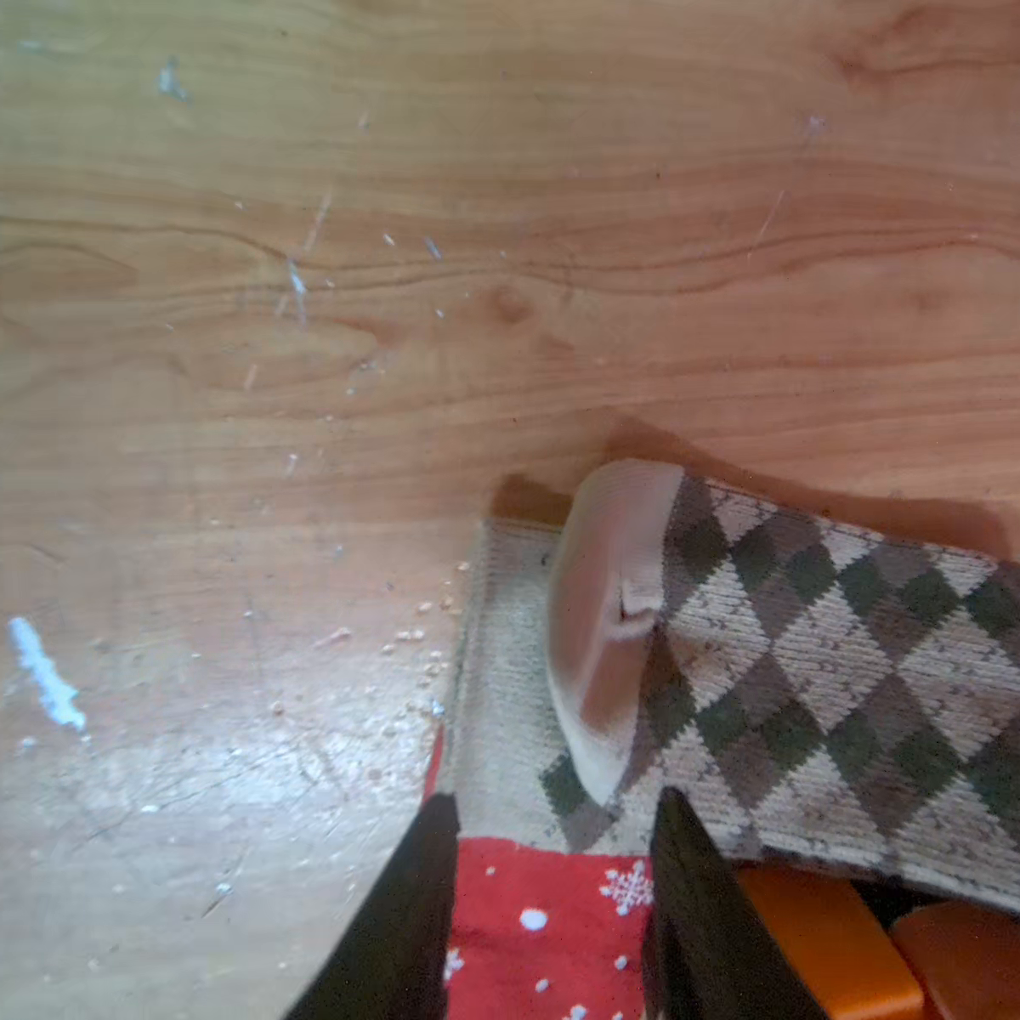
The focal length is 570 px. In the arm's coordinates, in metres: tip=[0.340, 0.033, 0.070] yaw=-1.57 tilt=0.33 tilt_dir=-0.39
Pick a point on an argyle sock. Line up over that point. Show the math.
Argyle sock: pixel (826, 674)
Going straight down, the gripper lands at: (538, 700)
Error right in the image ≈ 0.071 m
Error up in the image ≈ 0.004 m
Image right, in the arm's axes = (cos(yaw), sin(yaw)) = (cos(-1.57), sin(-1.57)) = (0.001, -1.000)
Image up, in the arm's axes = (-sin(yaw), cos(yaw)) = (1.000, 0.001)
Move = error right · image right + error up · image up = 0.071 · (0.001, -1.000) + 0.004 · (1.000, 0.001) = (0.004, -0.071) m
Goal = tip + move = (0.340, 0.033) + (0.004, -0.071) = (0.344, -0.038) m
Distance to move = √(0.004² + (-0.071)²) = 0.071 m
Lined up already (within 0.02 m)? 0.071 ≥ 0.02, so no
